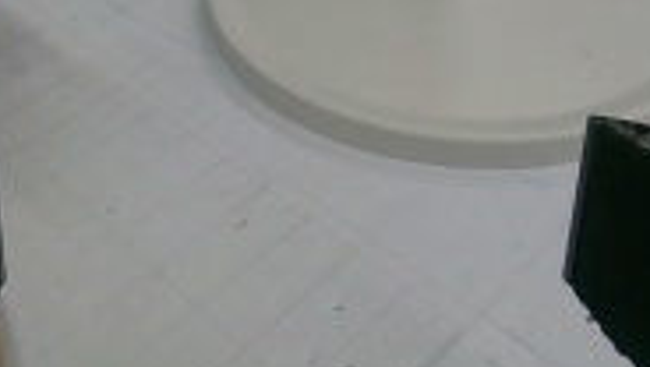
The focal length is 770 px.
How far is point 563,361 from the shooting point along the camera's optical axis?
0.222m

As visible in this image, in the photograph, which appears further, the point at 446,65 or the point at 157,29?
the point at 157,29

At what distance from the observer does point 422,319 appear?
0.228m

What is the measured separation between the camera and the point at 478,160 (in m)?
0.268

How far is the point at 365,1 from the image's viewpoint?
31.7 cm

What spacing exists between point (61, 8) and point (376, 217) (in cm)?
17.8

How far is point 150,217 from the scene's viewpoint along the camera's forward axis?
0.248 m

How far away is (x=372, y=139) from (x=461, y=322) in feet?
0.237

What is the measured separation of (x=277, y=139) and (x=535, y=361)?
0.364 ft

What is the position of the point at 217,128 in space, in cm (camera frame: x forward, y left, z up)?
(27.8, 4.0, 2.0)

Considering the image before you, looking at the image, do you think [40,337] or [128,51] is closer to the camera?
[40,337]

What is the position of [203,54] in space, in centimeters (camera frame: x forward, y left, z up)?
(30.9, 5.0, 5.3)

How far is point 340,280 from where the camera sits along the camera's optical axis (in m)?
0.236

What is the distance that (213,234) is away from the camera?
0.245 metres

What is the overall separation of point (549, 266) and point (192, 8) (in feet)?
0.598

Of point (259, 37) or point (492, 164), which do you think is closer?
point (492, 164)

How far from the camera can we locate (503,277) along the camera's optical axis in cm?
24.0

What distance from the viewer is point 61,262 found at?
23.4 cm

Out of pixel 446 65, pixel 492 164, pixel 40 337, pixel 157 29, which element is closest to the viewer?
pixel 40 337

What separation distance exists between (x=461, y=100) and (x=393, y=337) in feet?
0.308

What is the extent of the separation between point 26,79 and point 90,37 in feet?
0.116

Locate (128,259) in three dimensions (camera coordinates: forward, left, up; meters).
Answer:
(0.237, 0.062, -0.024)

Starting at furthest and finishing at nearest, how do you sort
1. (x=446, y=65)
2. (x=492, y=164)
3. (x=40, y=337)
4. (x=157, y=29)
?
(x=157, y=29) → (x=446, y=65) → (x=492, y=164) → (x=40, y=337)
